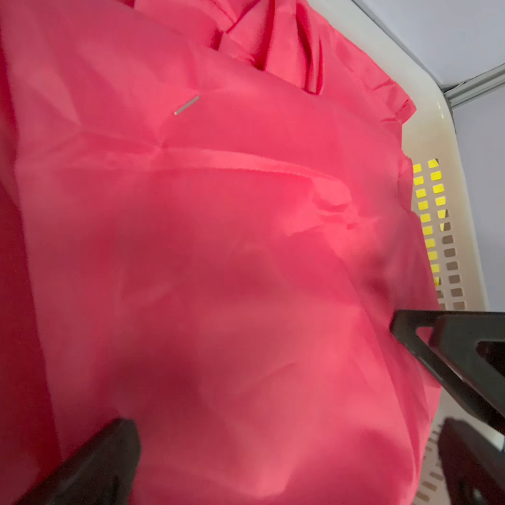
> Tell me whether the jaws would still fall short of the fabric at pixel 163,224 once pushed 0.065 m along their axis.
Nope.
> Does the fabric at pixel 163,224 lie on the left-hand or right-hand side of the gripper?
Left.
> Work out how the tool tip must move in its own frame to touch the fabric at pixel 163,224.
Left 0.038 m, up 0.047 m and forward 0.029 m.
